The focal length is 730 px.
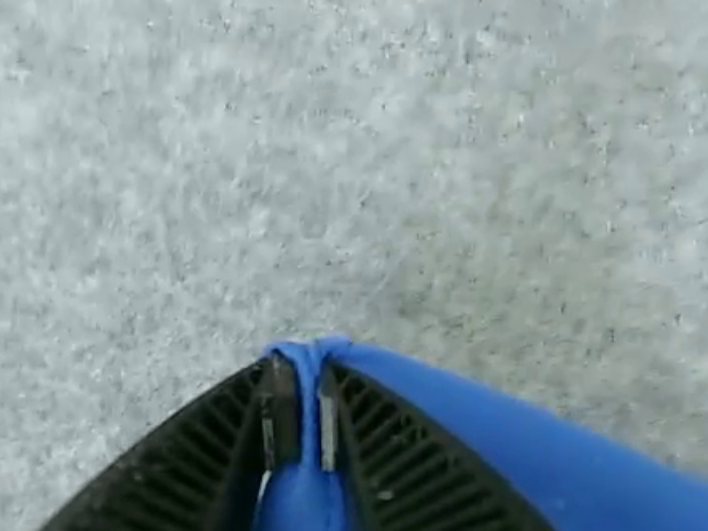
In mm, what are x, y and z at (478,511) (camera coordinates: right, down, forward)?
(15, 30, 91)

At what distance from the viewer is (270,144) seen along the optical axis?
192 mm

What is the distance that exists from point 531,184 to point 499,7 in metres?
0.051

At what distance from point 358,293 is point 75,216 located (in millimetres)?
75

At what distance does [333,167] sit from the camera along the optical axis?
0.640 ft

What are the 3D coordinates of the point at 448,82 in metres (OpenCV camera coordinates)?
(0.026, -0.051, 0.204)

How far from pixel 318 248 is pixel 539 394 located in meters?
0.072

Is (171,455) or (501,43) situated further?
(501,43)

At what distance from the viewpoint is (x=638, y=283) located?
0.211 meters

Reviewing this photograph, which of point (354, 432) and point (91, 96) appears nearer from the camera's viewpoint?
point (354, 432)

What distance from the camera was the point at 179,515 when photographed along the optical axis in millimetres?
90

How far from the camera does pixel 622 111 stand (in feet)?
0.696

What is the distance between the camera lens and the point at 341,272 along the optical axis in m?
0.193

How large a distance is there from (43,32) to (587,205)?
153 mm

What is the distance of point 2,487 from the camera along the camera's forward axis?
0.173m

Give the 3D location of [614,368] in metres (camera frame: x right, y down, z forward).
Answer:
(0.073, 0.029, 0.207)

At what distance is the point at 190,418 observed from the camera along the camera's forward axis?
0.111 metres

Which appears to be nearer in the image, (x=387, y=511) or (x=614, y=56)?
(x=387, y=511)

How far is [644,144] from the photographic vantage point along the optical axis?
0.698 ft

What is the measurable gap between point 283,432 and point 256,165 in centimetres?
9.0
